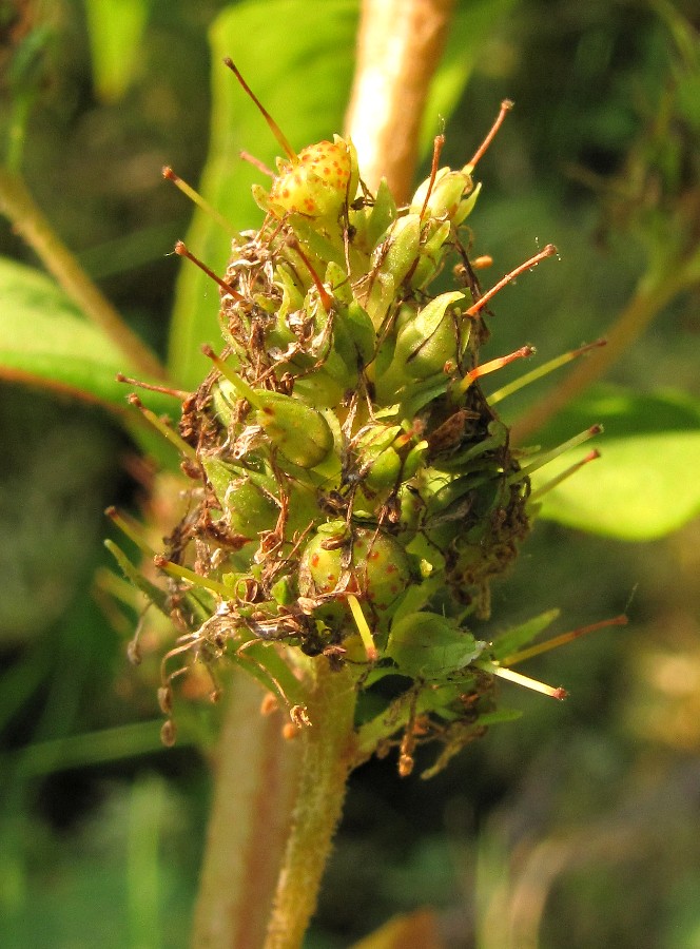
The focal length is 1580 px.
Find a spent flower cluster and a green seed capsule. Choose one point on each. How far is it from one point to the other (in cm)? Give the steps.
Spent flower cluster: pixel (350, 463), depth ~ 4.9 cm
Green seed capsule: pixel (365, 566), depth ~ 4.8 cm
Difference in the image plane ~ 0.3 cm
Depth difference = 4.9 - 4.8 = 0.1 cm
Distance = sqrt(difference in the image plane**2 + depth difference**2) = sqrt(0.3**2 + 0.1**2) = 0.3 cm
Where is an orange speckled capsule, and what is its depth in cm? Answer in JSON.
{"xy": [315, 180], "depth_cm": 5.1}
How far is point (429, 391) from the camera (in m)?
0.050
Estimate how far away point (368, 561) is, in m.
0.048
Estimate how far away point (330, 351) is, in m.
0.049
